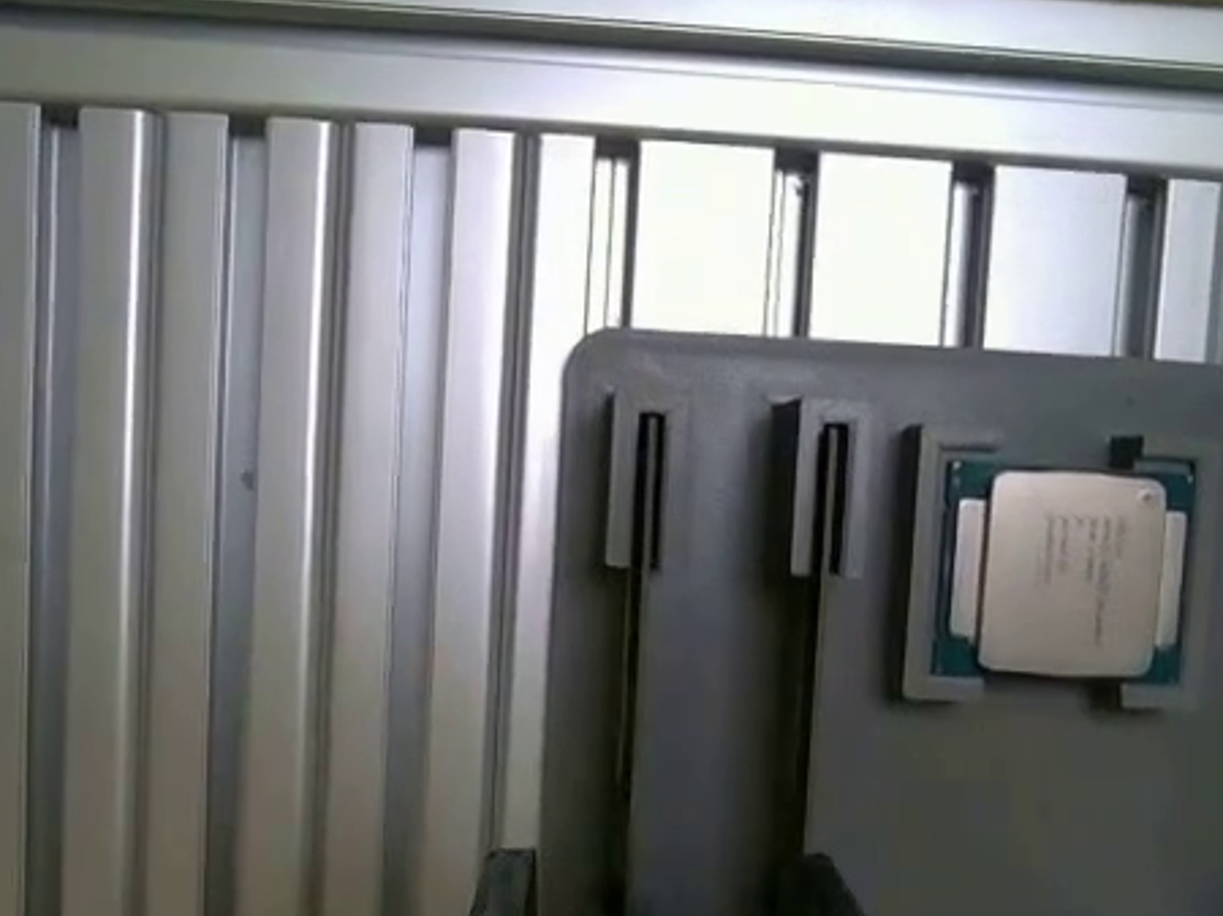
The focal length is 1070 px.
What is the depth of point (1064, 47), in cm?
23.5
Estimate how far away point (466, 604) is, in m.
0.238
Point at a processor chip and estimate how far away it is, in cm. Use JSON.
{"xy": [1077, 569], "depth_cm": 22.1}
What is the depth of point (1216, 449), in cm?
22.5
